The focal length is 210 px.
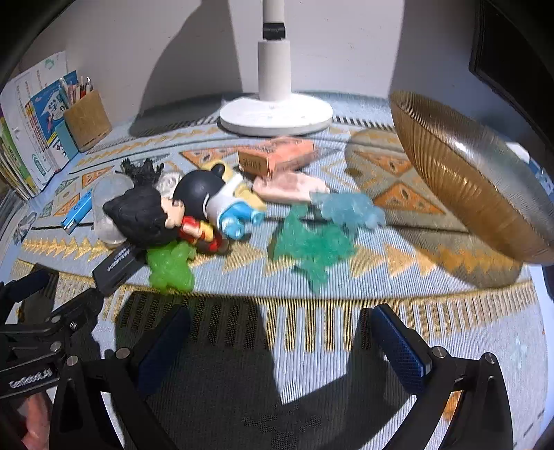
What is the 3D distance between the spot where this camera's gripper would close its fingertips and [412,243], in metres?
0.11

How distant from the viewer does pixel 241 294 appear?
11.9 centimetres

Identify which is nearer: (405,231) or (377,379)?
(377,379)

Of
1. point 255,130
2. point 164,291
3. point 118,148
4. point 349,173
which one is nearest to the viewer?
point 164,291

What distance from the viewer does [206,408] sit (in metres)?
0.08

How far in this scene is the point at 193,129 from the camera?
0.25 meters

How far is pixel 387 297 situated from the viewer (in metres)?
0.12

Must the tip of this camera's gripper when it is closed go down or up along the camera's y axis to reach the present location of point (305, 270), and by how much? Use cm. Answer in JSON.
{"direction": "up", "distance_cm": 2.2}

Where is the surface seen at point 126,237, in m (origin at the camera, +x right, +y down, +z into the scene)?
(-0.077, -0.004, 0.088)

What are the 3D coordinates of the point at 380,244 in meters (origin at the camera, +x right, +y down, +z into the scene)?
(0.071, -0.001, 0.137)

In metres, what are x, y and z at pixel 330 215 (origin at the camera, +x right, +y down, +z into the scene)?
(0.032, -0.019, 0.131)

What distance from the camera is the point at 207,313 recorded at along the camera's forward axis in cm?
11.2

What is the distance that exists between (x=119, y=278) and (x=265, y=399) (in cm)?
11.9

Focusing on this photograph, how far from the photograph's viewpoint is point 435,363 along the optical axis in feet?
0.18

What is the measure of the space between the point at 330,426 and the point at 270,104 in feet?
1.11

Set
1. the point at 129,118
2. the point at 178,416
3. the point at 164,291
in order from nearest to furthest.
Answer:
1. the point at 178,416
2. the point at 164,291
3. the point at 129,118

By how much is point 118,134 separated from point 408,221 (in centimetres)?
49.1

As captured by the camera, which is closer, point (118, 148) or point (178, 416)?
point (178, 416)

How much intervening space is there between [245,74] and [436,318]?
41.9cm

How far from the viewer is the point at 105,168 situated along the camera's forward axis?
21.9 centimetres

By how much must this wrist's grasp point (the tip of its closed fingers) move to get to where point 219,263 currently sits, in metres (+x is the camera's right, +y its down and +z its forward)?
(-0.039, -0.025, 0.002)

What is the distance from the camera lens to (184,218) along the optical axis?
4.34 inches

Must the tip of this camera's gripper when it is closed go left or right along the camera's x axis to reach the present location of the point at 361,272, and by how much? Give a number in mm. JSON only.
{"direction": "right", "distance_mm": 50}

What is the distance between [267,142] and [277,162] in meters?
0.04

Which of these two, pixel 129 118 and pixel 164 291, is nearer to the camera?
pixel 164 291

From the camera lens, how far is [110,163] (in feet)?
0.73

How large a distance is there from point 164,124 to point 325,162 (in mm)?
280
